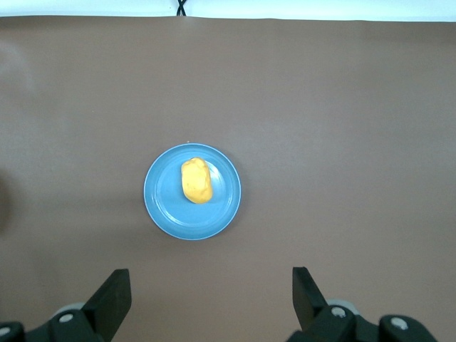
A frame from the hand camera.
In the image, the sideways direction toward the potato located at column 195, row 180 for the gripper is left.
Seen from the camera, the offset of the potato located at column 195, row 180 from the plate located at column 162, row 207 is 0.07 metres to the right, 0.06 metres up and 0.03 metres back.
